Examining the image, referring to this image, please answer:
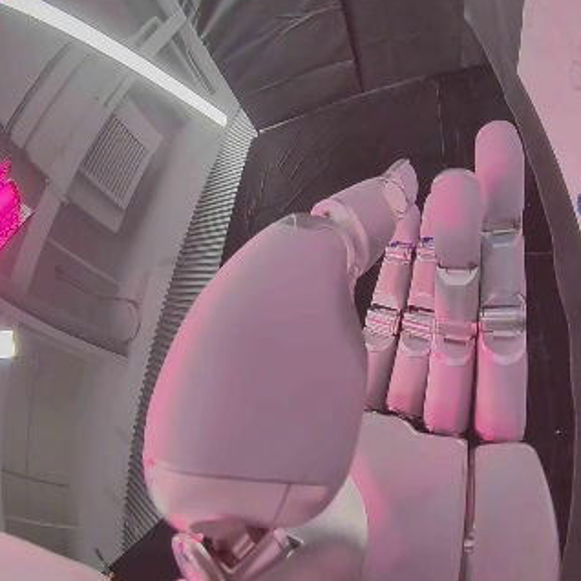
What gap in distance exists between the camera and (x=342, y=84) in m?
1.05

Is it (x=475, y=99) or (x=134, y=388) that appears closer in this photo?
(x=475, y=99)

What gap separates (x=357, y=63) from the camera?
945mm

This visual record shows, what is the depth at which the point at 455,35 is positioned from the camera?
26.29 inches

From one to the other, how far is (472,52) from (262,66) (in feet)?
3.41

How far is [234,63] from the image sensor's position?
110.1cm

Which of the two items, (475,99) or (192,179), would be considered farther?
(192,179)

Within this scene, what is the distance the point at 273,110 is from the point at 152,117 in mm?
1330

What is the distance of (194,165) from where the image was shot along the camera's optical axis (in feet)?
6.62

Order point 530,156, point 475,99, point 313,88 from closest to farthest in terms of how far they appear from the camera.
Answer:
point 530,156 → point 475,99 → point 313,88

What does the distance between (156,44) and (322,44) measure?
1796 millimetres

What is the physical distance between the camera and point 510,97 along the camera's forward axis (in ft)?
0.80

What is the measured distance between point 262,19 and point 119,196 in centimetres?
145.8

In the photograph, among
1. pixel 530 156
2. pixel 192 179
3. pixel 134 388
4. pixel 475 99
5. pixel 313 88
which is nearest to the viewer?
pixel 530 156

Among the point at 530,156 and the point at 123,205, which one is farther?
the point at 123,205

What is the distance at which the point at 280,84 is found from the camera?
1.15 m

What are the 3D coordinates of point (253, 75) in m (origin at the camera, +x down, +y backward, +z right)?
(-0.915, -1.142, -0.238)

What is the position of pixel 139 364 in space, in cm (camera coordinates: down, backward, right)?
(43.1, -161.9, -109.3)

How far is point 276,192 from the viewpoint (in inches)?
45.53

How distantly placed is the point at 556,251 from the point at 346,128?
1.03 m

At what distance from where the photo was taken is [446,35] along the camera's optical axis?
687 millimetres

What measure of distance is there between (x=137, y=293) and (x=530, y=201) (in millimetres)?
2304

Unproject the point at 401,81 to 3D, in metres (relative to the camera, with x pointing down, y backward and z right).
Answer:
(-0.817, -0.941, 0.508)
